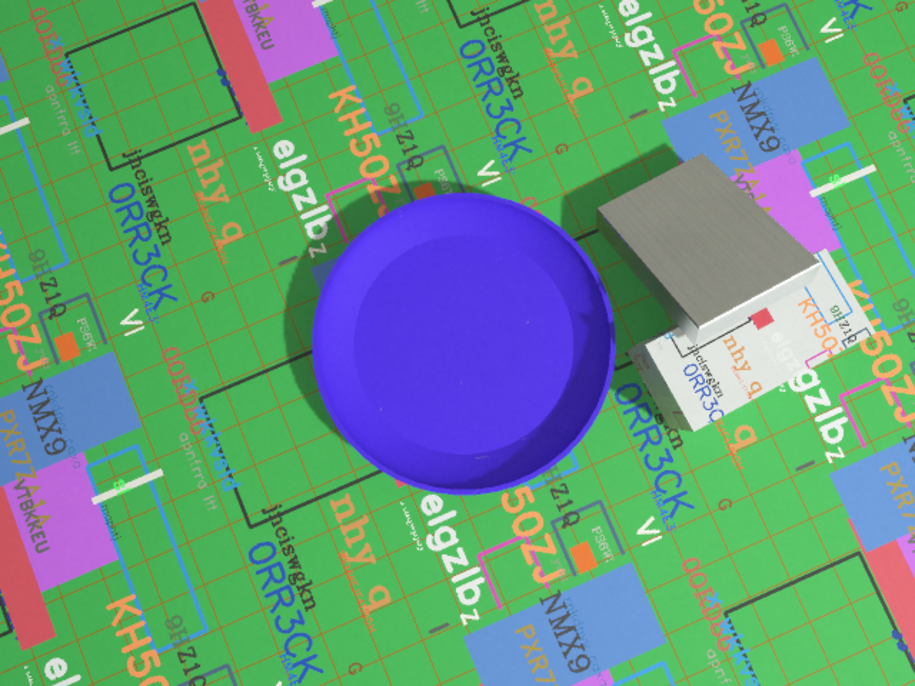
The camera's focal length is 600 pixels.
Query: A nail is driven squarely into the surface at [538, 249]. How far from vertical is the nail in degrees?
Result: 31
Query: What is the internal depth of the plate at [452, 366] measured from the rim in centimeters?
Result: 1.1
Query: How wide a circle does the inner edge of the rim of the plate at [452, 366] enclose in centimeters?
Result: 12.7
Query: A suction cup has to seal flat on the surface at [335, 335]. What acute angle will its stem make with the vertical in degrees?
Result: 35
